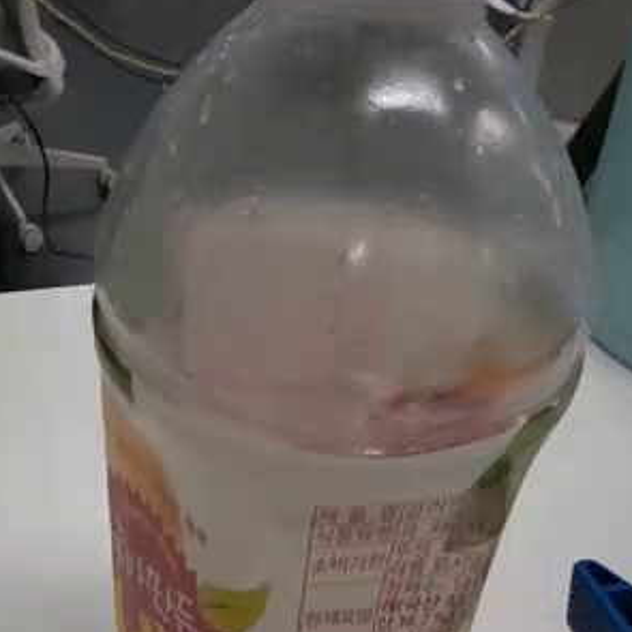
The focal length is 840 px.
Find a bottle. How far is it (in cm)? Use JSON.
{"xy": [335, 311], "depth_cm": 8.9}
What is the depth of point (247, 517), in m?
0.102
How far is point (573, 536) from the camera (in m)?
0.273
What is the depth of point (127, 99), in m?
3.003
